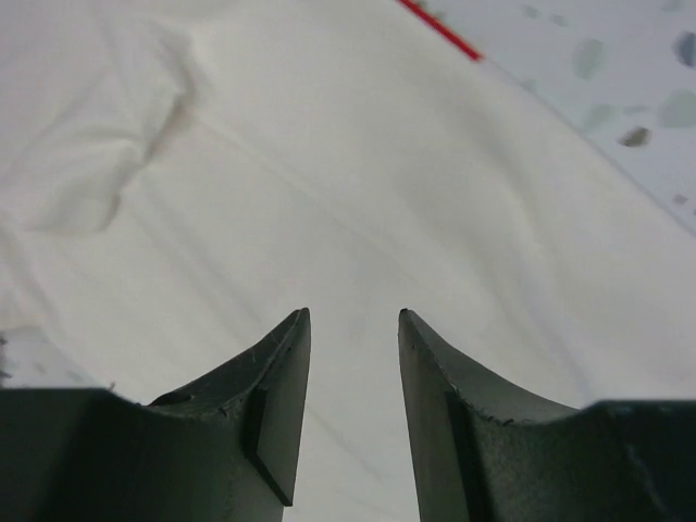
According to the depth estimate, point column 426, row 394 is 89 mm from the camera.
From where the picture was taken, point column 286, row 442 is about 101 mm away.
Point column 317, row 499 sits 325 mm from the camera.
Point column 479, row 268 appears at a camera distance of 249 mm.
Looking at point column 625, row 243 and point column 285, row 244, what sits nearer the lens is point column 625, row 243.
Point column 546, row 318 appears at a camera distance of 246 mm.
